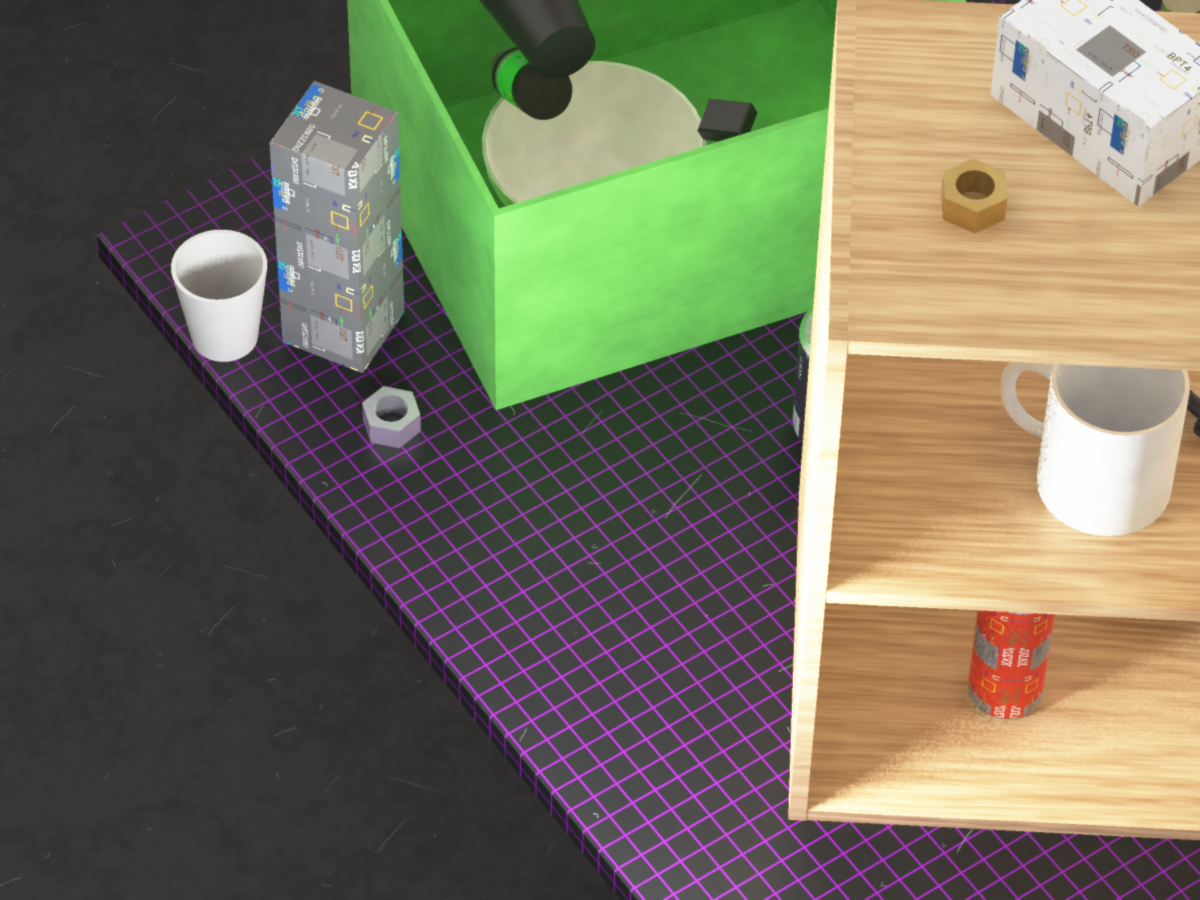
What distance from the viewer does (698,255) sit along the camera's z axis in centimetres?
336.7

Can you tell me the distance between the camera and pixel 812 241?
3409 mm

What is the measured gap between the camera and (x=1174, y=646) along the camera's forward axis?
3.271 metres

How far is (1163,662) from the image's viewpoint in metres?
3.262

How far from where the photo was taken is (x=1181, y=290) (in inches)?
110.38

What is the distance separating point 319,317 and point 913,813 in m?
0.595

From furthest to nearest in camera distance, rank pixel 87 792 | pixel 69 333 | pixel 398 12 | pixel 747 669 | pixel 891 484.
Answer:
pixel 69 333
pixel 87 792
pixel 398 12
pixel 747 669
pixel 891 484

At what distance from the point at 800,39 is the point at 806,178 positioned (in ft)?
1.055

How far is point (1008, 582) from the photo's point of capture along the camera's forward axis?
2984mm

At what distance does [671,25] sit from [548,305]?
0.380m

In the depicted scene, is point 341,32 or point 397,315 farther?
point 341,32

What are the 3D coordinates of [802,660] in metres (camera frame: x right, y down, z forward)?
(0.134, 0.140, 3.039)

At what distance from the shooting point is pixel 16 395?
177.74 inches

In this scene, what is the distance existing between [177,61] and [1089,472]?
2026mm

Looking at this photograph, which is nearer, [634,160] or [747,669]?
[747,669]

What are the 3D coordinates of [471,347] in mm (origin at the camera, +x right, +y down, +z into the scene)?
(-96, -77, 3424)

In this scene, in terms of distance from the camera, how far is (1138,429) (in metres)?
3.047
